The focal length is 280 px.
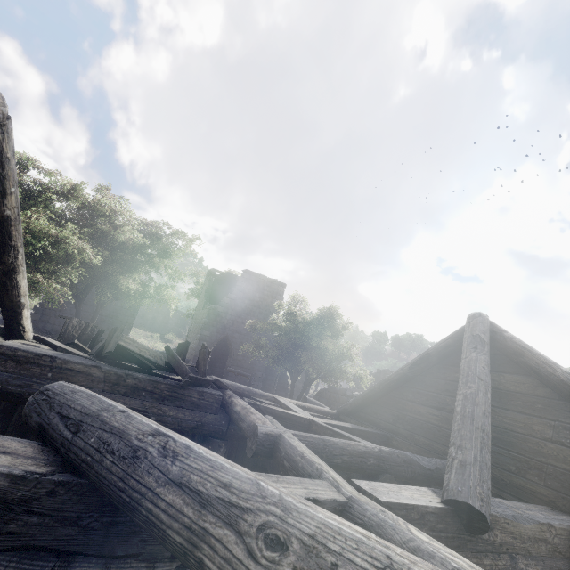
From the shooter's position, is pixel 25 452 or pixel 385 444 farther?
pixel 385 444

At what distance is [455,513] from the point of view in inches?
119

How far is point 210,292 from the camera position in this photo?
26.2m

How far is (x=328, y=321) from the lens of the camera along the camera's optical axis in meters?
18.7

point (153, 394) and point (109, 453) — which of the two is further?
point (153, 394)

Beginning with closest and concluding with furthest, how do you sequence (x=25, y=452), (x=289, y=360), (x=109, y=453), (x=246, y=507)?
(x=246, y=507)
(x=109, y=453)
(x=25, y=452)
(x=289, y=360)

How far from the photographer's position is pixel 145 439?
5.48 feet

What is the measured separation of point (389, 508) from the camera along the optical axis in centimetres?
273

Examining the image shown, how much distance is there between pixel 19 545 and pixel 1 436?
0.68m

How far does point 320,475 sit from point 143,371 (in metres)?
5.07

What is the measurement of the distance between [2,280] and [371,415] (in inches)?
366

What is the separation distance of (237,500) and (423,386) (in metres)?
7.41

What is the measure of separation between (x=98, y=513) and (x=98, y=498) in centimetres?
9

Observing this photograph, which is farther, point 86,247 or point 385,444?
point 86,247

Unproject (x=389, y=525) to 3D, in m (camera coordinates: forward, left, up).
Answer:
(2.15, -0.79, -1.82)

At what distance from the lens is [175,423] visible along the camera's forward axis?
5539 millimetres

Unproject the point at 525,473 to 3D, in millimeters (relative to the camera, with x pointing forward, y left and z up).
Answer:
(4984, -4213, -3294)

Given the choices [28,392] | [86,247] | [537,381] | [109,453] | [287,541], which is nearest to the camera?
[287,541]

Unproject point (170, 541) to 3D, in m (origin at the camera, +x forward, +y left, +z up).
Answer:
(1.26, 0.51, -1.13)

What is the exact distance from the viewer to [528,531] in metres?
3.45

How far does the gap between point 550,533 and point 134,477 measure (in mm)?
5198

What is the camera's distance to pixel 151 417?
5.37 metres

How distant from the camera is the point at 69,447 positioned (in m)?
1.80
